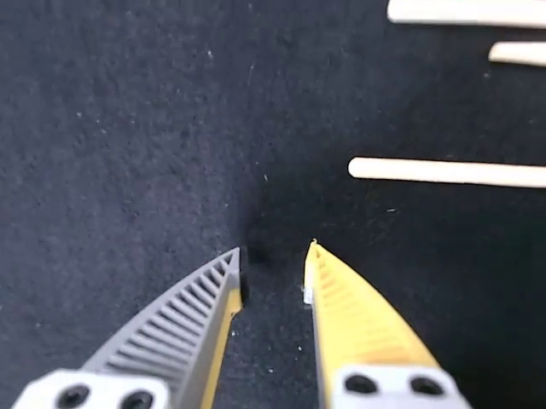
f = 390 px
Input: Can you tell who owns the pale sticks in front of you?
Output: No, I can't tell who owns them from what I can see.
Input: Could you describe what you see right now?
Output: I'm looking at a dark surface dotted with small pale specks, with three pale sticks reaching in from the right side. At the bottom are the two tapered fingers of my gripper, one mostly grey and the other mostly yellow, with a gap between them.
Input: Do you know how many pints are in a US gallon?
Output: There are 8 US pints in a US gallon.
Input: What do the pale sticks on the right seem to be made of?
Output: Light-coloured wood
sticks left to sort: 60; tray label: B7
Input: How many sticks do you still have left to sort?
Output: I have 60 sticks left to sort.
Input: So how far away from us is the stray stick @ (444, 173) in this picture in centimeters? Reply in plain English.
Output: Maybe 11.2 cm.
